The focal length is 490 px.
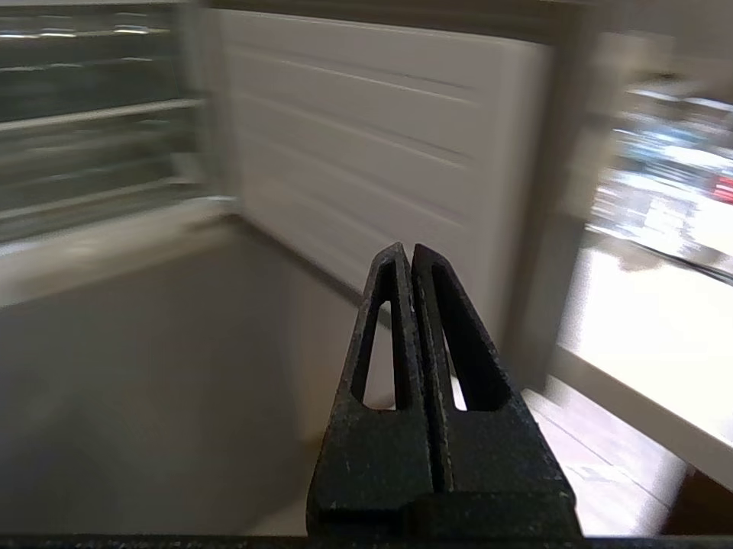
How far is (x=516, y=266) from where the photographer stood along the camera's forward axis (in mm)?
371

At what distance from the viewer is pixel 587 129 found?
0.302 metres

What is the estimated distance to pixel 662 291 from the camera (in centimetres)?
52.3

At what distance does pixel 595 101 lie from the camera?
11.52 inches

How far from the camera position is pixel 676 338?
45.4cm

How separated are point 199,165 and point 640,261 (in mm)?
609

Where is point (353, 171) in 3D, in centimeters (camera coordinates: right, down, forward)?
(-1.3, -10.2, 48.6)

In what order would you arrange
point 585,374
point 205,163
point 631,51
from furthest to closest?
point 205,163 > point 585,374 > point 631,51

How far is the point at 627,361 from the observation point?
16.94 inches

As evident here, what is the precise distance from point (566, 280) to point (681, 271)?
0.926 ft

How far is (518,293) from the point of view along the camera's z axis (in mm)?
380

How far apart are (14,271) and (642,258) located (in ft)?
2.603

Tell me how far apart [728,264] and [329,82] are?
1.636 feet

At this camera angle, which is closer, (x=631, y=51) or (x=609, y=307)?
(x=631, y=51)

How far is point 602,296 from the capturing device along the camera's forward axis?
51.6 cm

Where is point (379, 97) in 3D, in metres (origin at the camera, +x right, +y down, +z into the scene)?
(0.011, -0.152, 0.419)

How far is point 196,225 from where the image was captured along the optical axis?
2.306 ft

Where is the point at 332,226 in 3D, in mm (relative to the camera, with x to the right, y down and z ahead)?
(-39, -55, 556)

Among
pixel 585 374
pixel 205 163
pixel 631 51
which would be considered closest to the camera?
pixel 631 51

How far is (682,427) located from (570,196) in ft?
0.690

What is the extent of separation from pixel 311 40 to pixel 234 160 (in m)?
0.261

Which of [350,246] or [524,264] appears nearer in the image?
[524,264]

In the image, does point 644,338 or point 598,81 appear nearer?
point 598,81
